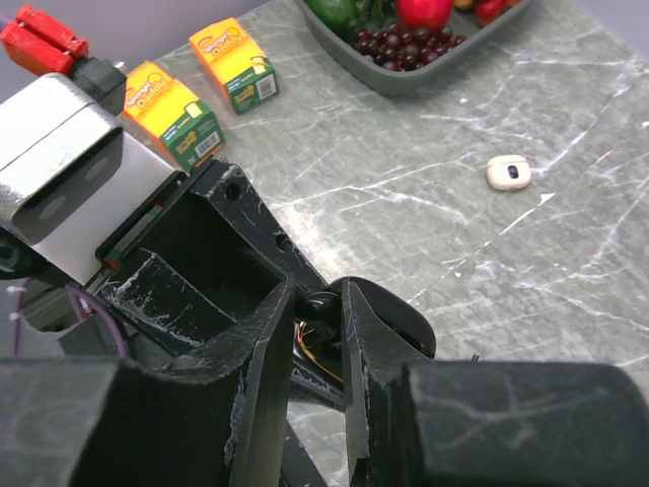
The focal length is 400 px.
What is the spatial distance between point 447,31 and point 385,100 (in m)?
0.13

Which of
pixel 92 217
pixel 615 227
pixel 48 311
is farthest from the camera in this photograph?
pixel 615 227

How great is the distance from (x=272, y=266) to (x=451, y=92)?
19.42 inches

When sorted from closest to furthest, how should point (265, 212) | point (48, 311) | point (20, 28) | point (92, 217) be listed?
point (20, 28) → point (92, 217) → point (265, 212) → point (48, 311)

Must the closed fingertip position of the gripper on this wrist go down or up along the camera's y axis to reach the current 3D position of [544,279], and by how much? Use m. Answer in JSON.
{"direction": "down", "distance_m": 0.027}

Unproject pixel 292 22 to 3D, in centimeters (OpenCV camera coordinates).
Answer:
(-6.1, -34.2, 62.0)

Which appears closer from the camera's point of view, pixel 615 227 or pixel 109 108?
pixel 109 108

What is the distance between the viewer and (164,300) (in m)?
0.15

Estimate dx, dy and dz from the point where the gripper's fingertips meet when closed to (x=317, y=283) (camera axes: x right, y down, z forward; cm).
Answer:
(-0.1, 0.1, 3.7)

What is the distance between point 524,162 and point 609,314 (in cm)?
20.5

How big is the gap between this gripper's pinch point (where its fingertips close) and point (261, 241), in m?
0.04

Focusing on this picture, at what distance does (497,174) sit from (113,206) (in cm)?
46.0

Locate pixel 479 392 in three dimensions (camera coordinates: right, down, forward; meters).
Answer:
(0.012, 0.012, 0.032)

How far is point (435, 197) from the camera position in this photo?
51.3cm

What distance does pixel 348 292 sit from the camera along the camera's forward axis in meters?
0.13

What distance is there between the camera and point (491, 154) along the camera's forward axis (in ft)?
1.75

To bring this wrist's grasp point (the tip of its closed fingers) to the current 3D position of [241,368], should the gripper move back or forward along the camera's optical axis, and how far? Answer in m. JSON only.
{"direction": "back", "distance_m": 0.076}

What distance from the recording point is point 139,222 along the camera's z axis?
6.33 inches

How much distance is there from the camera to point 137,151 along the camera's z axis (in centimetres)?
16.0

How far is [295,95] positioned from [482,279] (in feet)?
1.17

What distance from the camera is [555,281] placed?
474 millimetres

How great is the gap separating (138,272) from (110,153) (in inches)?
1.65

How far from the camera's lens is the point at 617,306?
0.46 metres

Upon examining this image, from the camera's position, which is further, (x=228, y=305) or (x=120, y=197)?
(x=228, y=305)

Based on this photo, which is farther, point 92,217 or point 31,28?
point 92,217

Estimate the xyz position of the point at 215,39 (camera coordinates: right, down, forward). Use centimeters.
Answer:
(-16.0, -27.9, 54.6)

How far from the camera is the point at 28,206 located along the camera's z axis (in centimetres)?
10.8
